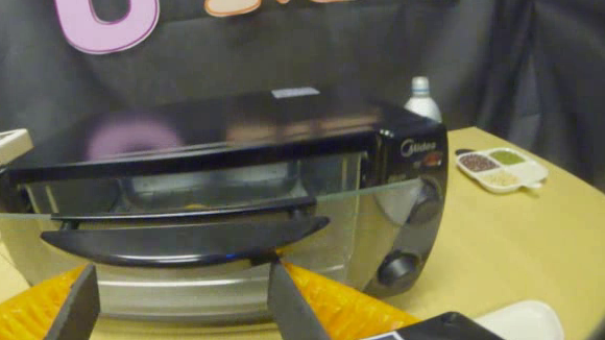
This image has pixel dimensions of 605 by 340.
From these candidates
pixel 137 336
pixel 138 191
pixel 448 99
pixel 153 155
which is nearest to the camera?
pixel 153 155

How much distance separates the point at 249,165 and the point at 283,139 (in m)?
0.029

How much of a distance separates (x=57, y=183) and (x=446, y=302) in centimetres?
38.3

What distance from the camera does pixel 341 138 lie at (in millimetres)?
222

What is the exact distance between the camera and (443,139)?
0.238 meters

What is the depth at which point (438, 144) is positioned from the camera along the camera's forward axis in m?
0.237

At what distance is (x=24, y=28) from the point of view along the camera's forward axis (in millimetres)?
527

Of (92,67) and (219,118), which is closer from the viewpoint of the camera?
(219,118)

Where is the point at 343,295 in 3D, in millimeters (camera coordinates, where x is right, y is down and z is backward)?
(19, 54, -122)

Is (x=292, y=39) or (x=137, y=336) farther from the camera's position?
(x=292, y=39)

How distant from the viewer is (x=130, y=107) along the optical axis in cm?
65.9

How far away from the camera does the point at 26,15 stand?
51.5 centimetres

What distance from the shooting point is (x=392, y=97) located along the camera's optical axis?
73.8cm

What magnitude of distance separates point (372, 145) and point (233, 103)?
0.555 feet

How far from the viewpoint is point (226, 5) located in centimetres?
59.7

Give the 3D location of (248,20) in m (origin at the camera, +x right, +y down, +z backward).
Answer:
(-0.091, -0.341, -0.618)

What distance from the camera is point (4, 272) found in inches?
11.92

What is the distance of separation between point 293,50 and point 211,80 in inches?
7.33

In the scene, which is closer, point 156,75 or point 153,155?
point 153,155

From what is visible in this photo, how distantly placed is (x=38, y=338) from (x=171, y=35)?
683 mm

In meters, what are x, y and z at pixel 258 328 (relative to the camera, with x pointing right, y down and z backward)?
(-0.029, 0.171, -0.292)

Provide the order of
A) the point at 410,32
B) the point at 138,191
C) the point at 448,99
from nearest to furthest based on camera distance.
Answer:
the point at 138,191
the point at 410,32
the point at 448,99

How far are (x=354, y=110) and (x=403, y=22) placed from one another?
0.530 meters
